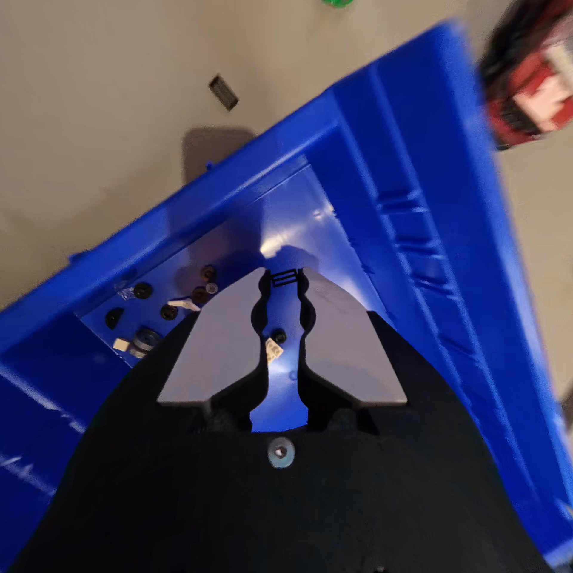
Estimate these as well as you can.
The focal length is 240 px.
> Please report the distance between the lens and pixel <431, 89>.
Roughly 0.069 meters
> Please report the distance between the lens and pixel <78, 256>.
Roughly 0.110 meters
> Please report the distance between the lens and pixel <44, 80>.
Roughly 0.126 meters
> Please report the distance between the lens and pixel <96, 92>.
Roughly 0.131 meters
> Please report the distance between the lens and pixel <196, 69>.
Roughly 0.134 meters
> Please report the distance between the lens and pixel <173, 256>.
Roughly 0.157 meters
